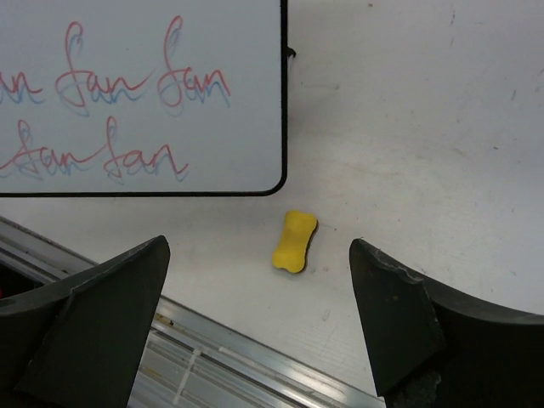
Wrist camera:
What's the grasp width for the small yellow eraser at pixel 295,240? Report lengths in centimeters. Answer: 3.6 cm wide.
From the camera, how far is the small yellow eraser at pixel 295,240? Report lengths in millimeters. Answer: The camera is 391 mm from the small yellow eraser at pixel 295,240.
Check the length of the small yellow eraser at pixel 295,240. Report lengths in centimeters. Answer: Roughly 7.0 cm at its longest.
